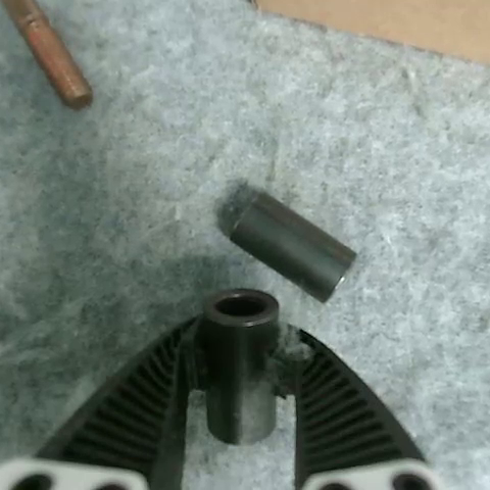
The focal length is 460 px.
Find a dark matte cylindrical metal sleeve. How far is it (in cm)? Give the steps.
Location: (281, 239)
Edges: (243, 212), (342, 280)
Apparent span = √((342 - 243)² + (280 - 212)²) = 120 px
True span ≈ 3.3 cm
Depth = focal length × true span / apparent span = 460 × 3.3 / 120 = 12.7 cm
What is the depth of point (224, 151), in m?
0.145
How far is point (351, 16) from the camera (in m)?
0.153
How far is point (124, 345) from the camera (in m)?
0.128
